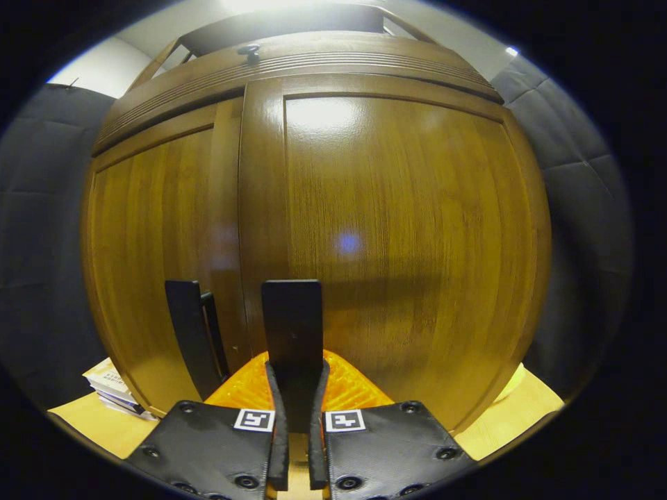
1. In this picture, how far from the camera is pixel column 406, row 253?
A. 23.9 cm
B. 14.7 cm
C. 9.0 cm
B. 14.7 cm
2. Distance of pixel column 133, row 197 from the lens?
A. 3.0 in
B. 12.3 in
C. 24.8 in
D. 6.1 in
D. 6.1 in
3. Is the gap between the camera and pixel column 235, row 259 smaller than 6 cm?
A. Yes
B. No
B. No
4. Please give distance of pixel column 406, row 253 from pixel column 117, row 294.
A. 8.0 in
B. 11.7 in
B. 11.7 in
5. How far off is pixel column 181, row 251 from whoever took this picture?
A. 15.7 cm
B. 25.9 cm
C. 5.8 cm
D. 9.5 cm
A. 15.7 cm
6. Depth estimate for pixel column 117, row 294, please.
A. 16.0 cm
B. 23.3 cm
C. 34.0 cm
A. 16.0 cm
